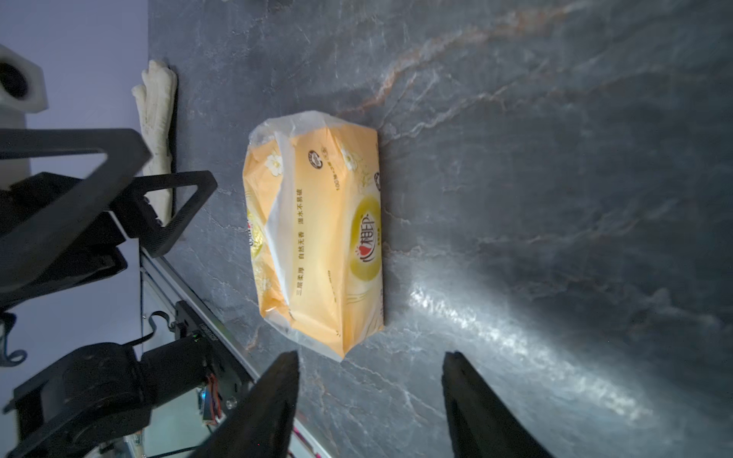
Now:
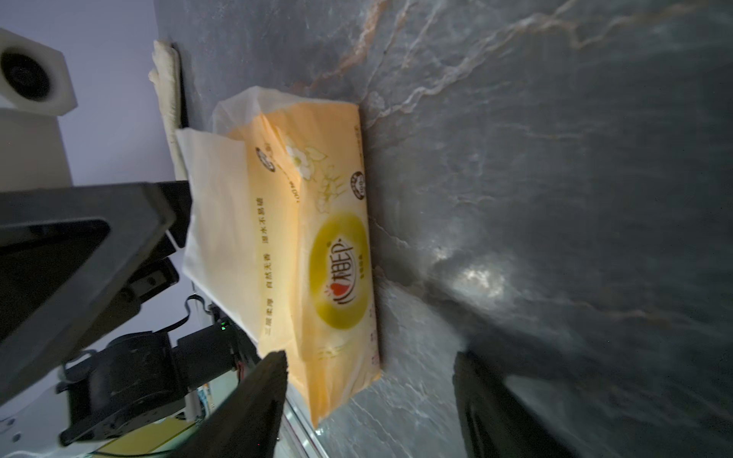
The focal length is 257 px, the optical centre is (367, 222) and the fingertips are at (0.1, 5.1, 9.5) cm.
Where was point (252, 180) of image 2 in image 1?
[298, 175]
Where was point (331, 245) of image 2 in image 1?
[362, 218]
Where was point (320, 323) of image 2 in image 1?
[351, 274]
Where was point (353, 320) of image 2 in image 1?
[371, 275]
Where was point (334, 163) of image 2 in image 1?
[366, 164]
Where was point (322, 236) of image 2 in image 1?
[359, 209]
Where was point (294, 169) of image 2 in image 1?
[343, 164]
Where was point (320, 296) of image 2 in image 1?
[352, 254]
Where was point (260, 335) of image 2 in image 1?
[292, 295]
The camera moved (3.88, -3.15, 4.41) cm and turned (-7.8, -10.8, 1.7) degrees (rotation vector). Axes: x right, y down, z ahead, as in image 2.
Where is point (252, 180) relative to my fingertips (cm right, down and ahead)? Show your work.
Match in image 1: (298, 175)
Lens distortion: small
Without the rotation = (298, 175) rotated by (7.8, 10.8, -1.7) degrees = (345, 141)
Shift in x = 345 - 252 = 93 px
Pixels from centre = 345 - 367 = -22 px
Depth = (focal length · move right - pixels from centre · move ahead) / shift = (257 · 3.88 - (-22) · 4.41) / 93 = (997.16 - (-97.02)) / 93 = 1094.18 / 93 = 11.8 cm
Right of the camera = (x - centre x) · depth / focal length = (252 - 367) · 11.8 / 257 = -5.3 cm
Down from the camera = (y - centre y) · depth / focal length = (180 - 222) · 11.8 / 257 = -1.9 cm
Offset = (right, down, depth) - fingertips = (-5.3, -1.9, 11.8) - (0.1, 5.1, 9.5) = (-5.4, -7.0, 2.3) cm
Would the fingertips close on that exact spot? no
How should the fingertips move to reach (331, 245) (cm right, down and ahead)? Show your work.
Match in image 1: (362, 218)
Lens distortion: small
Without the rotation = (362, 218) rotated by (7.8, 10.8, -1.7) degrees = (411, 182)
Shift in x = 411 - 331 = 80 px
Pixels from centre = 411 - 367 = 44 px
Depth = (focal length · move right - pixels from centre · move ahead) / shift = (257 · 3.88 - 44 · 4.41) / 80 = (997.16 - 194.04) / 80 = 803.12 / 80 = 10.0 cm
Right of the camera = (x - centre x) · depth / focal length = (331 - 367) · 10.0 / 257 = -1.4 cm
Down from the camera = (y - centre y) · depth / focal length = (245 - 222) · 10.0 / 257 = 0.9 cm
Offset = (right, down, depth) - fingertips = (-1.4, 0.9, 10.0) - (0.1, 5.1, 9.5) = (-1.5, -4.2, 0.5) cm
Would the fingertips close on that exact spot? no
